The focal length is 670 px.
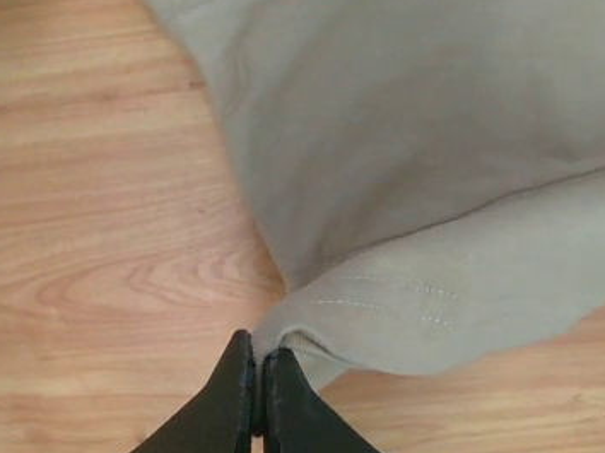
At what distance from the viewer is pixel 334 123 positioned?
0.941ft

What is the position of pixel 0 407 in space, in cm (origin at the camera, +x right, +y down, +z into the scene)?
(-14.5, 8.7, 30.9)

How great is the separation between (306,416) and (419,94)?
21.5cm

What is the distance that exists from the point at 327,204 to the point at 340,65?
0.191ft

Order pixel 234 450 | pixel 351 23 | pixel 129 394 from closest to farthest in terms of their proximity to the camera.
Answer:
pixel 234 450 → pixel 351 23 → pixel 129 394

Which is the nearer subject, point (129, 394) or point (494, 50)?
point (494, 50)

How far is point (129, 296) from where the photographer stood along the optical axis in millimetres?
302

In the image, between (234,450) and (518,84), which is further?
(518,84)

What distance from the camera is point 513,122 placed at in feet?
0.951

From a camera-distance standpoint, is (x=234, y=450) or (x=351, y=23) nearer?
(x=234, y=450)

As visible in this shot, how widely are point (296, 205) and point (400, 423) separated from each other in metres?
0.117

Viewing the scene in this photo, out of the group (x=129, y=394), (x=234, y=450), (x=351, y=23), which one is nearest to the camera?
(x=234, y=450)

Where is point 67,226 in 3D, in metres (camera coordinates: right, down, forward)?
(-0.106, 0.000, 0.295)

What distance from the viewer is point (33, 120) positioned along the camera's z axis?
28.7 cm

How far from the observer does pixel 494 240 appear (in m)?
0.274

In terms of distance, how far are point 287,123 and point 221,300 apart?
3.34 inches

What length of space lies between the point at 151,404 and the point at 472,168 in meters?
0.182

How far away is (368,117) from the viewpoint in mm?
287

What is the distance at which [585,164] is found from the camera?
0.292m

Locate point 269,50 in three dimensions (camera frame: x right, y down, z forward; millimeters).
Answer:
(-14, -73, 281)

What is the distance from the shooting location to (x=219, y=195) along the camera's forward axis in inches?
11.64

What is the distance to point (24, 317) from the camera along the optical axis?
302mm
